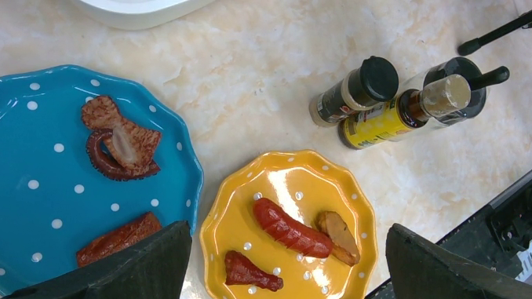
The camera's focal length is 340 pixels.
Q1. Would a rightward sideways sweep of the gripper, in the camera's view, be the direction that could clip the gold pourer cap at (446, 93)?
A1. yes

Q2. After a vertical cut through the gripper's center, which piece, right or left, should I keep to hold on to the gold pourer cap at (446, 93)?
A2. right

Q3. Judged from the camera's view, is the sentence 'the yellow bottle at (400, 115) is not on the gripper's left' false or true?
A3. true

